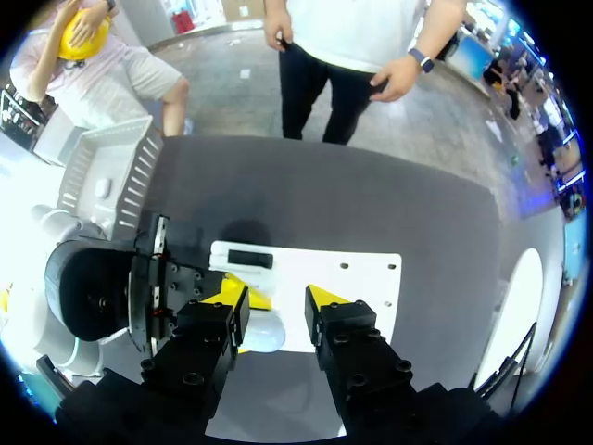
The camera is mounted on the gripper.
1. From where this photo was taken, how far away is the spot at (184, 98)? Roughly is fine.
Approx. 0.72 m
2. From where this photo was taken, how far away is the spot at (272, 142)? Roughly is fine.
Approx. 0.32 m
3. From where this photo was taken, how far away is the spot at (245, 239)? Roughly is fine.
Approx. 0.29 m
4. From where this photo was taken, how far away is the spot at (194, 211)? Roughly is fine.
Approx. 0.30 m
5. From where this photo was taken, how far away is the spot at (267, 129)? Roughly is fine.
Approx. 1.19 m
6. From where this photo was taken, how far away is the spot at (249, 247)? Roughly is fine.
Approx. 0.28 m
